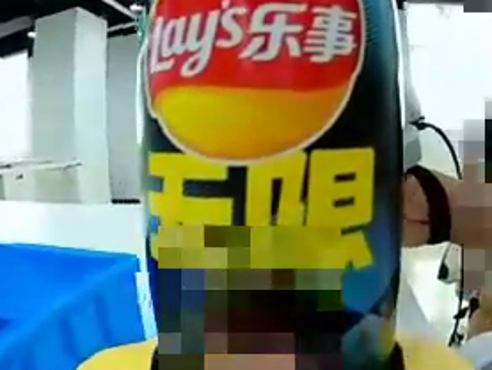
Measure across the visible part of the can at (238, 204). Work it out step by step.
Physical span: about 5.3 cm
Edges: (147, 208), (397, 199)
Apparent span = sqrt((397 - 147)^2 + (208 - 199)^2) = 250 px
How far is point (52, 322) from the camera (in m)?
0.120
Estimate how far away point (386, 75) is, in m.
0.074
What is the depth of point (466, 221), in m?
0.283
